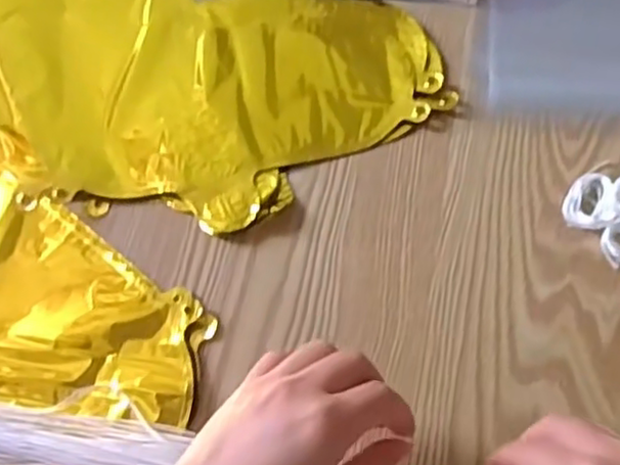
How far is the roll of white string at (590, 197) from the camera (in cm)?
42.4
